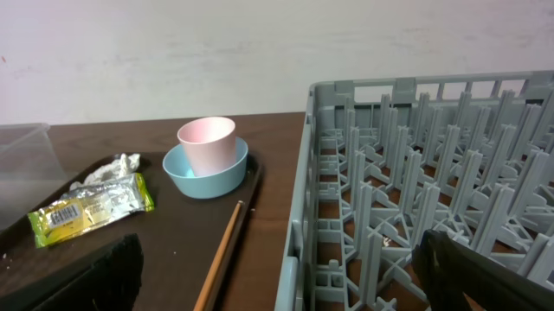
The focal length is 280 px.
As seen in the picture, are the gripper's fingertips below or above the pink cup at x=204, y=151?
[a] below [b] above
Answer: a
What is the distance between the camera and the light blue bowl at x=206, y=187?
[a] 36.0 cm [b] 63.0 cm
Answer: a
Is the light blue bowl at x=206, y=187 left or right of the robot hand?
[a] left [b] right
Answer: a
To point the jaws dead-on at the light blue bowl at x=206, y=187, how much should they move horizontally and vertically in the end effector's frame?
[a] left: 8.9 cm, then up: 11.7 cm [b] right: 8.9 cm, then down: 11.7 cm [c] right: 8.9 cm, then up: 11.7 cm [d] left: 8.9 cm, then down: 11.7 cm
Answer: d
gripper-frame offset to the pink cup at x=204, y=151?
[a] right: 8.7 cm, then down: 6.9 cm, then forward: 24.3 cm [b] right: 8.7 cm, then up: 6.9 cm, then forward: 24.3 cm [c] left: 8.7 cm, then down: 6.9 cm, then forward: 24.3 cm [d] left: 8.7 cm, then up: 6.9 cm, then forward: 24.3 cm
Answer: c
